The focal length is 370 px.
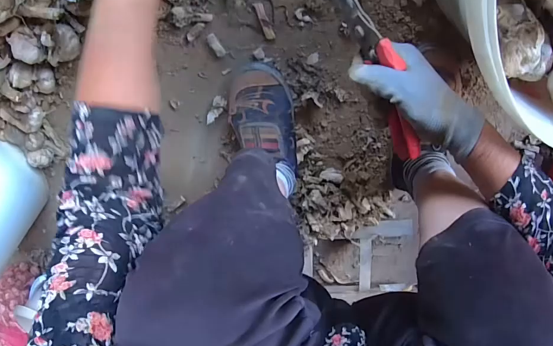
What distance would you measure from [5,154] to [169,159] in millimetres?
370

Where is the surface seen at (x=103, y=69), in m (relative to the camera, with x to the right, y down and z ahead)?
(-0.127, -0.077, 0.242)

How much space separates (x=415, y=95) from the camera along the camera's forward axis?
0.293m

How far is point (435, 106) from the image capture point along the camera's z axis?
0.962 ft

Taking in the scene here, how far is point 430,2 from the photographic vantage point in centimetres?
39.6

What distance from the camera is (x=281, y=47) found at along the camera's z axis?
472 millimetres

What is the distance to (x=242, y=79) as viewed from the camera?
1.535 ft

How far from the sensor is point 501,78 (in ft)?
0.731

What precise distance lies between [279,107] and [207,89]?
0.398ft

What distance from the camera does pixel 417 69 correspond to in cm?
29.9

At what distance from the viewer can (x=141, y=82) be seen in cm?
26.7

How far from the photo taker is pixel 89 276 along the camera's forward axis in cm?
20.0

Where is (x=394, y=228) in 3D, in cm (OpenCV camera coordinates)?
(21.5, 9.9, 63.8)

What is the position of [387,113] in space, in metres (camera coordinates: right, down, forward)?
(0.110, -0.058, 0.347)

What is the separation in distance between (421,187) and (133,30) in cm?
35.7
